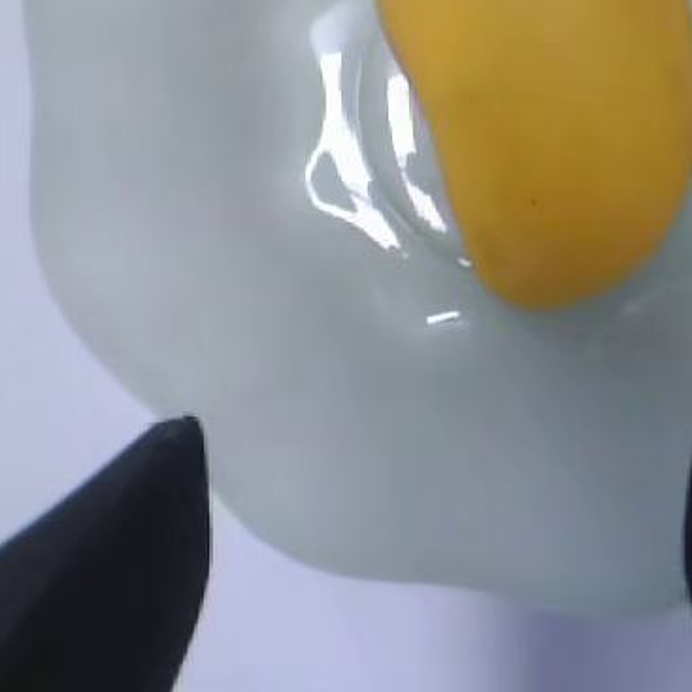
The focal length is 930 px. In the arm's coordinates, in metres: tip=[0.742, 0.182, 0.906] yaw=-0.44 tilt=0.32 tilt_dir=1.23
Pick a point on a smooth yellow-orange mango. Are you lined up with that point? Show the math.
Smooth yellow-orange mango: pixel (534, 12)
Going straight down, the gripper lands at: (452, 354)
Offset right in the picture ≈ 0.017 m
Offset up in the picture ≈ 0.077 m
Picture right, in the arm's axes = (cos(yaw), sin(yaw)) = (cos(-0.44), sin(-0.44)) = (0.905, -0.426)
Picture up, in the arm's axes = (-sin(yaw), cos(yaw)) = (0.426, 0.905)
Move = offset right × picture right + offset up × picture up = 0.017 × (0.905, -0.426) + 0.077 × (0.426, 0.905) = (0.048, 0.062) m
Goal = tip + move = (0.742, 0.182) + (0.048, 0.062) = (0.790, 0.244) m
Distance to move = √(0.048² + 0.062²) = 0.078 m
Lined up (within 0.02 m)? 0.078 ≥ 0.02, so no
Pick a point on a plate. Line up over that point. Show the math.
Plate: pixel (249, 244)
Going straight down, the gripper lands at: (452, 354)
Offset right in the picture ≈ -0.049 m
Offset up in the picture ≈ 0.029 m
Picture right, in the arm's axes = (cos(yaw), sin(yaw)) = (cos(-0.44), sin(-0.44)) = (0.905, -0.426)
Picture up, in the arm's axes = (-sin(yaw), cos(yaw)) = (0.426, 0.905)
Move = offset right × picture right + offset up × picture up = -0.049 × (0.905, -0.426) + 0.029 × (0.426, 0.905) = (-0.032, 0.047) m
Goal = tip + move = (0.742, 0.182) + (-0.032, 0.047) = (0.710, 0.229) m
Distance to move = √((-0.032)² + 0.047²) = 0.057 m
Lined up before the move (within 0.02 m)? 0.057 ≥ 0.02, so no
